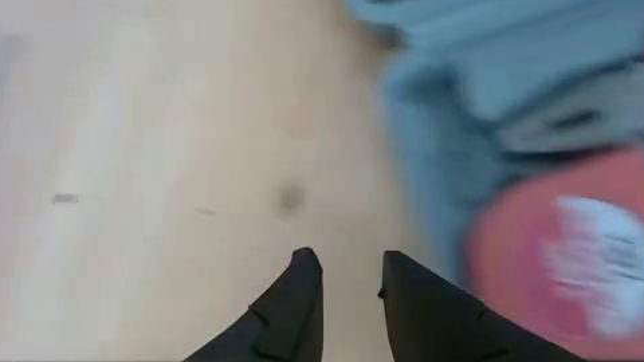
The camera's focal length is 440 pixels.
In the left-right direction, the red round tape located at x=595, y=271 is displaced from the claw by 3 inches right.
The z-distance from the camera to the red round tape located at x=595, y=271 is 5 inches.
